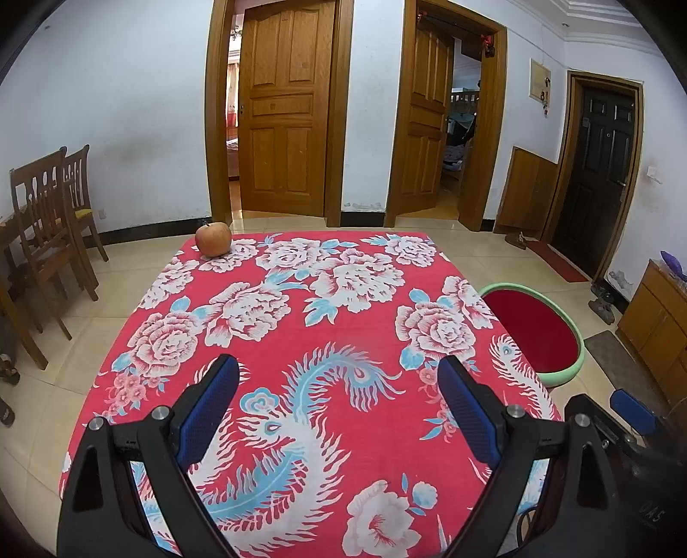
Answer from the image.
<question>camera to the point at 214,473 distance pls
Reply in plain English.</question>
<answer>The point at 214,473 is at a depth of 15.8 cm.</answer>
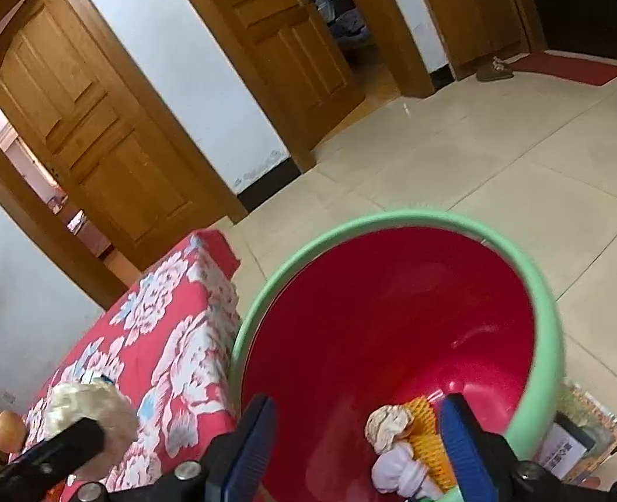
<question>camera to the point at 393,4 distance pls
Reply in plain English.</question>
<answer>The point at 393,4 is at a depth of 165.7 cm.</answer>
